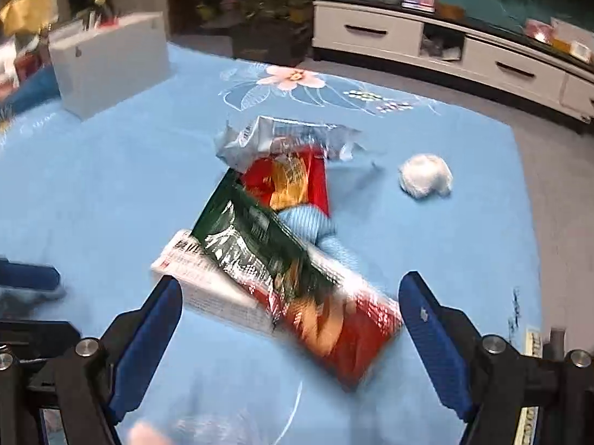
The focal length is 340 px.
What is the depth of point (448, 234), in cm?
25.9
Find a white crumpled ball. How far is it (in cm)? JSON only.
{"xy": [425, 175], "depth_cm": 28.2}
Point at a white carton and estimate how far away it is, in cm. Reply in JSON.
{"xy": [206, 280], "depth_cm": 19.8}
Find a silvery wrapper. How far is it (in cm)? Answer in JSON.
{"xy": [287, 139], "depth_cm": 26.5}
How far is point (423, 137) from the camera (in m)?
0.382
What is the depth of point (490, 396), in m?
0.053
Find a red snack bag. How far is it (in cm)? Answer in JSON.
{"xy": [292, 177], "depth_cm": 27.2}
